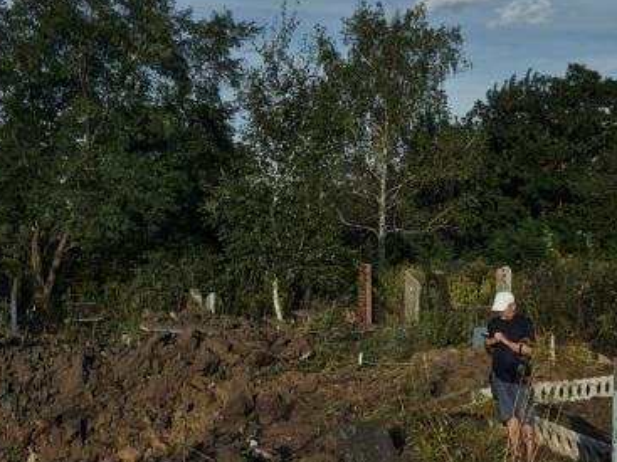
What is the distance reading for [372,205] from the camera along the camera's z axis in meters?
20.2

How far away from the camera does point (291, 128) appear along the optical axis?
14784 mm

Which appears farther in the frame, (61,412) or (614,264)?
(614,264)

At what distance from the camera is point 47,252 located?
56.4 feet

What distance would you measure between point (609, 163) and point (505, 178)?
11.5 ft

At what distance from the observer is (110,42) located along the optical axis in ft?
51.0

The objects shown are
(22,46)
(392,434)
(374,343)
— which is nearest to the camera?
(392,434)

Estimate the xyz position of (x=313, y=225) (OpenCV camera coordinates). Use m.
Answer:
(0.08, -0.09, 14.17)

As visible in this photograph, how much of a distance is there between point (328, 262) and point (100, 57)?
19.4 feet

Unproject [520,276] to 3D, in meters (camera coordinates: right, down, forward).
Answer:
(3.19, 0.68, 12.75)

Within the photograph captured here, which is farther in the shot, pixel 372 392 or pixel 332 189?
pixel 332 189

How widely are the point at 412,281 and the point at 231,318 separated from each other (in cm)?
279

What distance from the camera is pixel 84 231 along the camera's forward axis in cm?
1455

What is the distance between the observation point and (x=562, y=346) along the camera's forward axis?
1050cm

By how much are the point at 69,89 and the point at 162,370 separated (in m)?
7.80

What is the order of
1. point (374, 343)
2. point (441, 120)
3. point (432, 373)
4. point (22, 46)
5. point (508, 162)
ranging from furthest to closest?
point (508, 162), point (441, 120), point (22, 46), point (374, 343), point (432, 373)

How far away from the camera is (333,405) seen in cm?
853

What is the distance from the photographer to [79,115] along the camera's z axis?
48.8ft

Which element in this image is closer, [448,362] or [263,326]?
[448,362]

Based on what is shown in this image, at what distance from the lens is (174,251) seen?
645 inches

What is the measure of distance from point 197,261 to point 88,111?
11.3 ft

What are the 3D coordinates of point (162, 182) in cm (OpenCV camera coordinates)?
(-266, -89, 1489)

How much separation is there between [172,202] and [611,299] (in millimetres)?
7601
